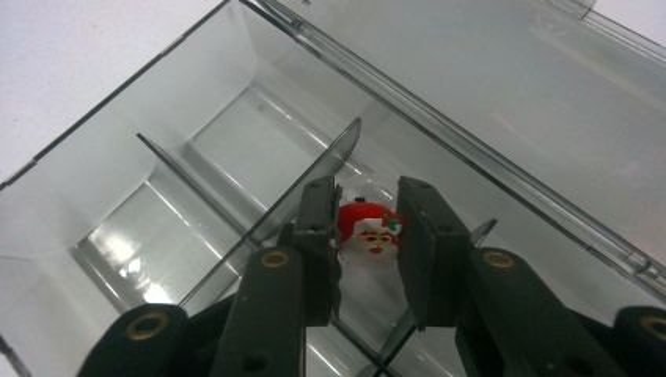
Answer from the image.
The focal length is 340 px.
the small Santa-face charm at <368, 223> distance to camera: 3.1 inches
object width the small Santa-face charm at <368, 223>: 0.5 inches
